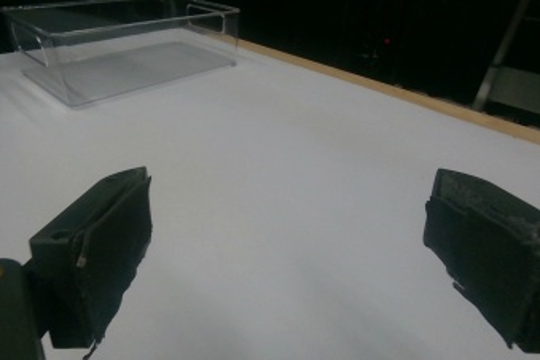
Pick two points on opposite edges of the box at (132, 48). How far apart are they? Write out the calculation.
True size ≈ 25.7 cm
Endpoints: (30, 57), (236, 40)
Size in the image = √((236 - 30)² + (57 - 40)²) = 207 px
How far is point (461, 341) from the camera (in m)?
0.17
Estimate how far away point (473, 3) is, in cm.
138.7
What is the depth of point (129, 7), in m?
0.50
